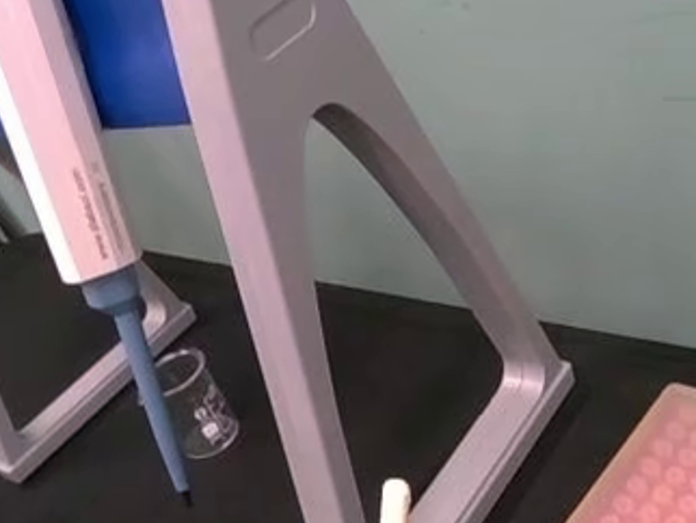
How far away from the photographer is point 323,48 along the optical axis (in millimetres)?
265

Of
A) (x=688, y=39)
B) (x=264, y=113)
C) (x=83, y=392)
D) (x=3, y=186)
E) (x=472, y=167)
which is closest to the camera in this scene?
(x=264, y=113)

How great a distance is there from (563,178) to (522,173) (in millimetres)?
39

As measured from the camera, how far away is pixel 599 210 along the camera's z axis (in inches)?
29.77

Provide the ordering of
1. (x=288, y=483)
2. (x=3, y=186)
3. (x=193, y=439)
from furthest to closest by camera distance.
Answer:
(x=3, y=186)
(x=193, y=439)
(x=288, y=483)

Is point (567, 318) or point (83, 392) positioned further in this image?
point (567, 318)

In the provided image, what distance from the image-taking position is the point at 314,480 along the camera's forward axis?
0.951 ft

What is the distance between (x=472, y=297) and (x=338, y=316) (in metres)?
0.174

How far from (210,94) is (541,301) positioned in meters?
0.675

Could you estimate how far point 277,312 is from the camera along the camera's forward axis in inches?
10.38

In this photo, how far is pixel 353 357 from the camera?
487 millimetres

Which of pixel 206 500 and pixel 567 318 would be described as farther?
pixel 567 318

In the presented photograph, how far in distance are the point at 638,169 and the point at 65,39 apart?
0.537 metres

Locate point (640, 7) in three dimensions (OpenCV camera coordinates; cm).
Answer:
(20.3, -17.6, 62.0)

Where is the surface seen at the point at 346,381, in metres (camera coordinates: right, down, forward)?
(-0.001, 0.067, 0.471)

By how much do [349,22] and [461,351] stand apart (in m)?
0.229

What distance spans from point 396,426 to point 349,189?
22.07 inches

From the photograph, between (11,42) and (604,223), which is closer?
(11,42)

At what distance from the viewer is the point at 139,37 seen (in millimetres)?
268

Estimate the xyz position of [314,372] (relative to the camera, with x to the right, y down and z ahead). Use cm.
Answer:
(-1.1, 3.6, 27.3)

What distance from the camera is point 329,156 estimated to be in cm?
94.5

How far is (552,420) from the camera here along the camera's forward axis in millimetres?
391

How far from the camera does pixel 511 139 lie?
76.5 centimetres
